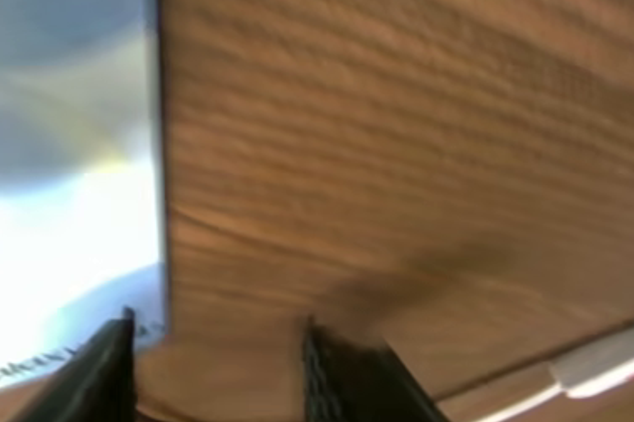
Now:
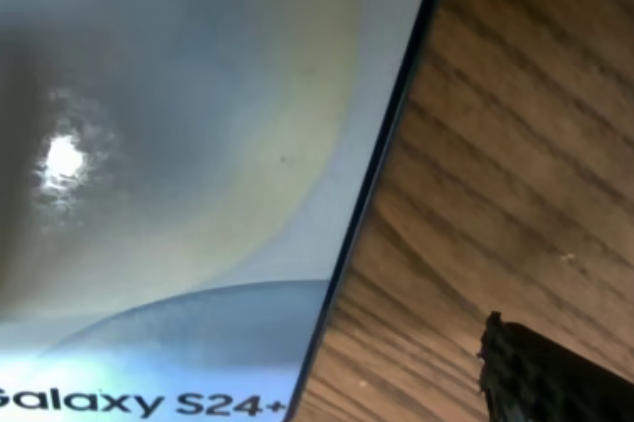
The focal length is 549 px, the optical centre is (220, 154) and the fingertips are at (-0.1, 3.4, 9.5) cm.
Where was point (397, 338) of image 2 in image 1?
[220, 269]
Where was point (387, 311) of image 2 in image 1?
[208, 258]
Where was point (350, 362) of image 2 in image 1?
[198, 287]
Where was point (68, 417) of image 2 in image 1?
[24, 375]
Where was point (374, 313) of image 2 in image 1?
[201, 261]
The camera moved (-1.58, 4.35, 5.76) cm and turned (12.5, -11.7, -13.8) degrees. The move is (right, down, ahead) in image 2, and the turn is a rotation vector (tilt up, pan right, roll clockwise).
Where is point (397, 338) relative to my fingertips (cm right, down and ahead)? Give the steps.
In image 1: (220, 269)
Lens distortion: small
Without the rotation = (220, 269) rotated by (-12.5, 11.7, 13.8) degrees = (292, 415)
Disparity in x = 292 - 397 = -105 px
Pixels from centre = 292 - 220 = 72 px
Depth = (focal length * move right - pixels from centre * move ahead) / disparity = (549 * (-1.58) - 72 * 5.76) / (-105) = (-867.42 - 414.72) / (-105) = -1282.14 / (-105) = 12.2 cm
Right of the camera = (x - centre x) * depth / focal length = (397 - 220) * 12.2 / 549 = 3.9 cm
Down from the camera = (y - centre y) * depth / focal length = (338 - 154) * 12.2 / 549 = 4.1 cm
From the fingertips = (right, down, depth) - fingertips = (3.9, 4.1, 12.2) - (-0.1, 3.4, 9.5) = (4.0, 0.7, 2.7) cm
Between the fingers? no
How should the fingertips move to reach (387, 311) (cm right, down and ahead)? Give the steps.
In image 1: (208, 258)
Lens distortion: small
Without the rotation = (208, 258) rotated by (-12.5, 11.7, 13.8) degrees = (282, 399)
Disparity in x = 282 - 387 = -105 px
Pixels from centre = 282 - 220 = 62 px
Depth = (focal length * move right - pixels from centre * move ahead) / disparity = (549 * (-1.58) - 62 * 5.76) / (-105) = (-867.42 - 357.12) / (-105) = -1224.54 / (-105) = 11.7 cm
Right of the camera = (x - centre x) * depth / focal length = (387 - 220) * 11.7 / 549 = 3.6 cm
Down from the camera = (y - centre y) * depth / focal length = (311 - 154) * 11.7 / 549 = 3.3 cm
From the fingertips = (right, down, depth) - fingertips = (3.6, 3.3, 11.7) - (-0.1, 3.4, 9.5) = (3.7, -0.1, 2.2) cm
Between the fingers? no
